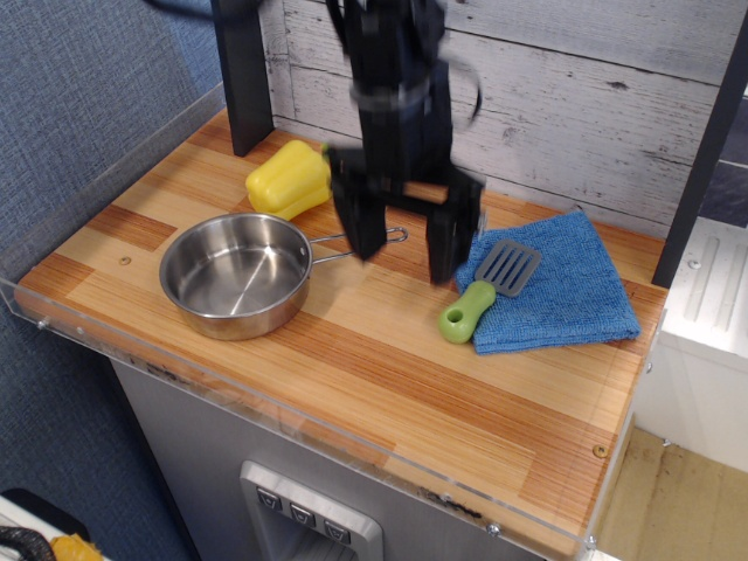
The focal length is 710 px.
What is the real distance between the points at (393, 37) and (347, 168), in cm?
9.6
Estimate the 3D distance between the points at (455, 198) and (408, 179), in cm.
2.6
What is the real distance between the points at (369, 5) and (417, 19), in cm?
3.7
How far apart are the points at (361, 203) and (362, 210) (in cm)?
0.5
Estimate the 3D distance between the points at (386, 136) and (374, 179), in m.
0.050
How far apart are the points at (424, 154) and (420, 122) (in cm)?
1.9
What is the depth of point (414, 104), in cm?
33.9
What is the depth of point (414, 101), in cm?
33.8
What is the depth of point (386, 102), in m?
0.334
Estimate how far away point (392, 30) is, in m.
0.319
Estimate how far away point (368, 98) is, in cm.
33.9
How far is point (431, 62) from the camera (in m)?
0.338
